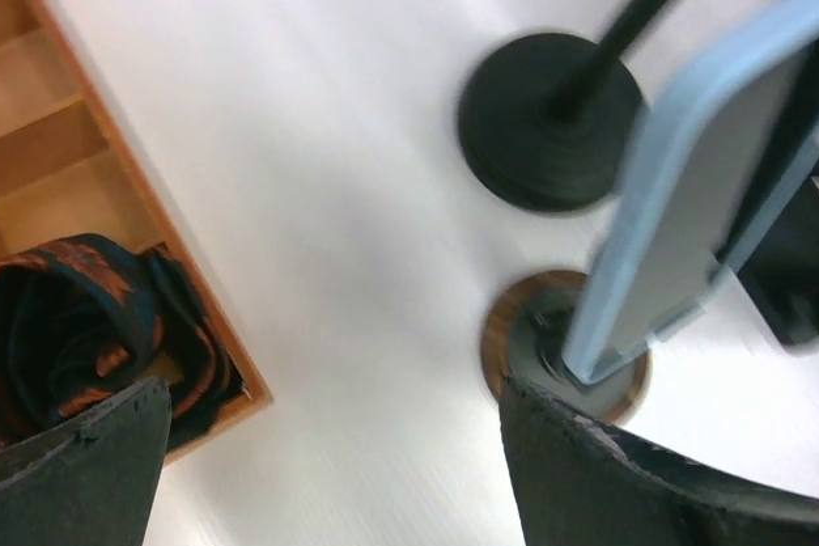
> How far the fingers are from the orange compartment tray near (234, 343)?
approx. 11.2 centimetres
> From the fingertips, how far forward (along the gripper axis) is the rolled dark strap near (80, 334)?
approx. 4.8 centimetres
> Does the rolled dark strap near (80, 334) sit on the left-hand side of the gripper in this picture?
yes
